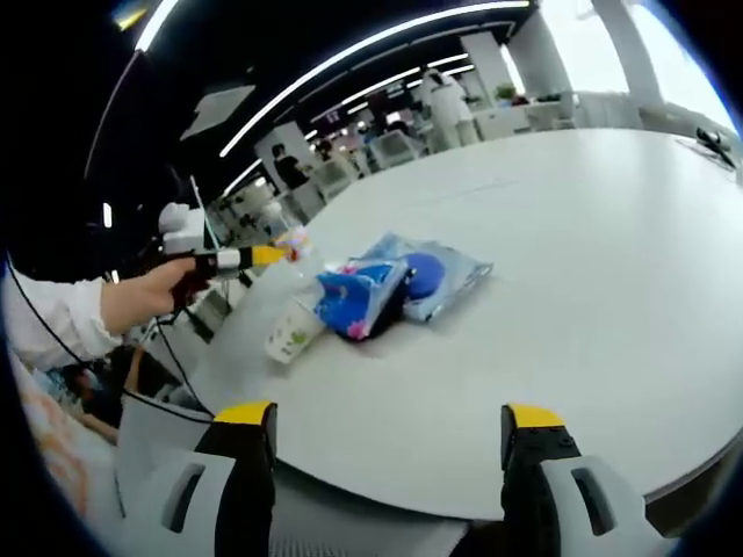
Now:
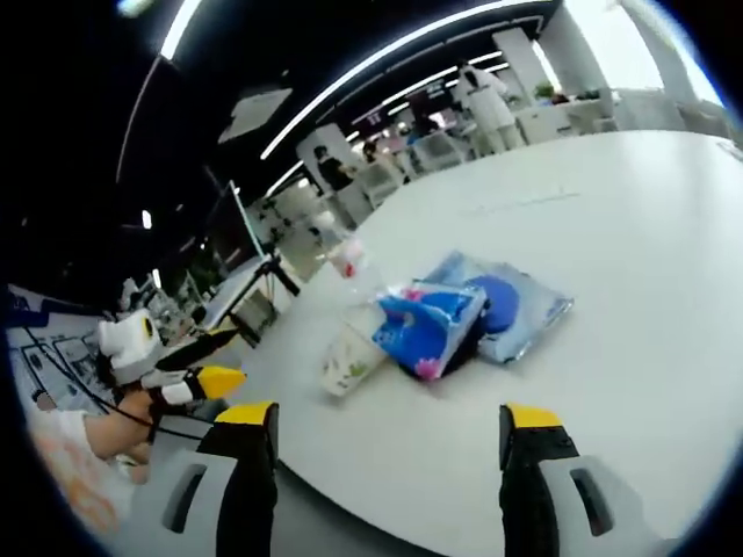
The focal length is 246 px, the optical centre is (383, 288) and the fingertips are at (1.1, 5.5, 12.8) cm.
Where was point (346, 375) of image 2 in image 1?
[289, 342]
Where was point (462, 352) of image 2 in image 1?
[388, 313]
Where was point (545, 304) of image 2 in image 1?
[465, 271]
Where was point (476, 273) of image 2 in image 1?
[407, 251]
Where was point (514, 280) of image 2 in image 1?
[441, 254]
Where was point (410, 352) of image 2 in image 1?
[343, 318]
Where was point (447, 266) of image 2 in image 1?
[382, 247]
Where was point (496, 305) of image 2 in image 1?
[420, 275]
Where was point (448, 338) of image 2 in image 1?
[371, 298]
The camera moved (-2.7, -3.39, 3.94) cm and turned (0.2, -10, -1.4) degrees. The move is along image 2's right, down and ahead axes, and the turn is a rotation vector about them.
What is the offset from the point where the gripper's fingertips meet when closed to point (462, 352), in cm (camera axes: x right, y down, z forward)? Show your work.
Match in image 1: (388, 313)
Lens distortion: too large to triangulate
Depth ≈ 25.0 cm
Right of the camera ≈ 8.5 cm
Down from the camera ≈ 6.8 cm
Offset = (right, down, depth) - fingertips = (8.5, 6.8, 25.0) - (1.1, 5.5, 12.8) = (7.4, 1.3, 12.2) cm
Between the fingers? no
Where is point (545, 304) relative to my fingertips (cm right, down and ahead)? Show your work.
Match in image 1: (465, 271)
Lens distortion: too large to triangulate
Depth ≈ 23.0 cm
Right of the camera ≈ 17.9 cm
Down from the camera ≈ 1.7 cm
Offset = (right, down, depth) - fingertips = (17.9, 1.7, 23.0) - (1.1, 5.5, 12.8) = (16.8, -3.8, 10.2) cm
Between the fingers? no
